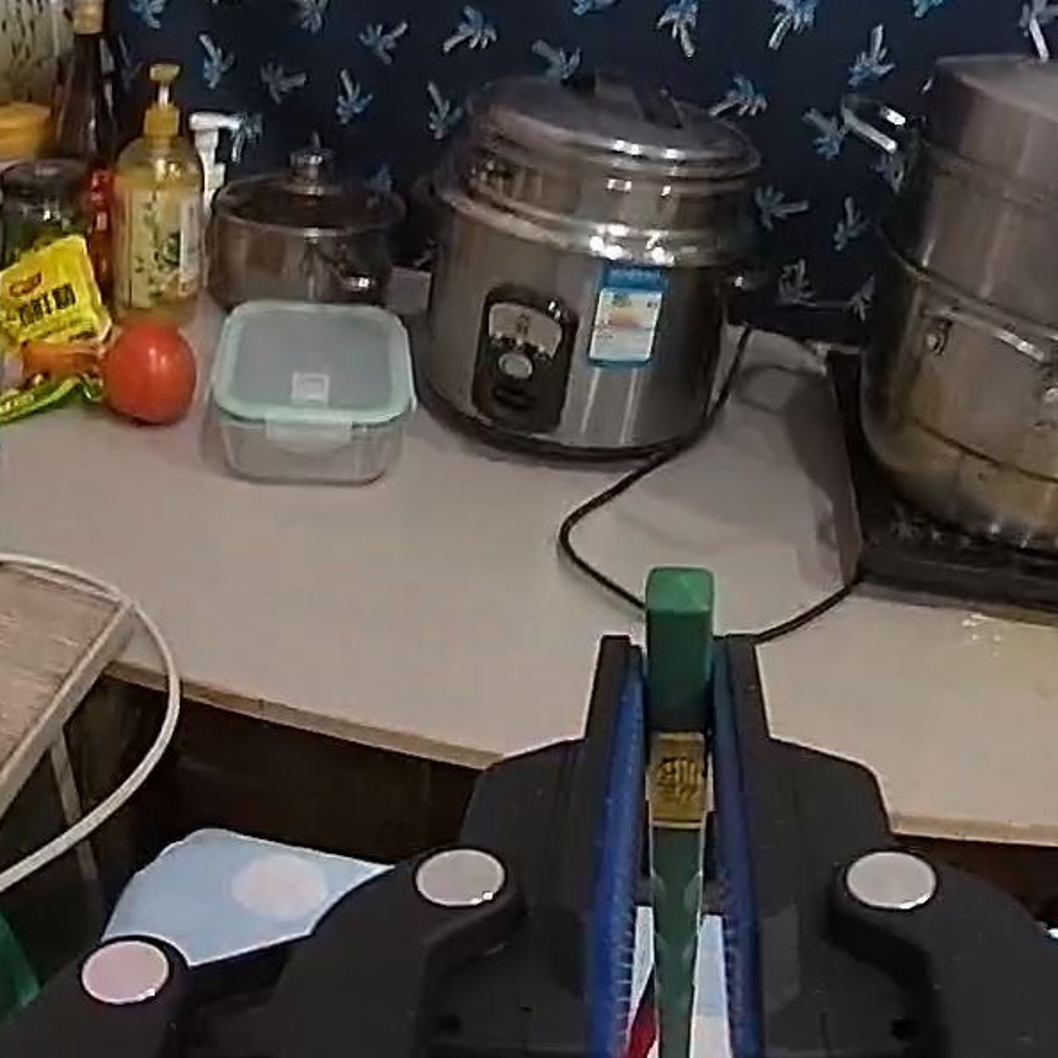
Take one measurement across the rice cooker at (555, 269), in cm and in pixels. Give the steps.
Physical span ≈ 22.7 cm
Endpoints: (435, 259), (732, 284)
Span in the image = √((732 − 435)² + (284 − 259)²) = 298 px
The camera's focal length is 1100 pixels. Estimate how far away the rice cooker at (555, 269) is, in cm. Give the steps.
Distance = focal length × physical span / span in the image = 1100 × 22.7 / 298 = 83.8 cm
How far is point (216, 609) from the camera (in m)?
0.610
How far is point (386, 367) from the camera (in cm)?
79.5
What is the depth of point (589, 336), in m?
0.789
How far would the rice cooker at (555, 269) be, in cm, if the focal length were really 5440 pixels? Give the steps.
Distance = focal length × physical span / span in the image = 5440 × 22.7 / 298 = 414.4 cm
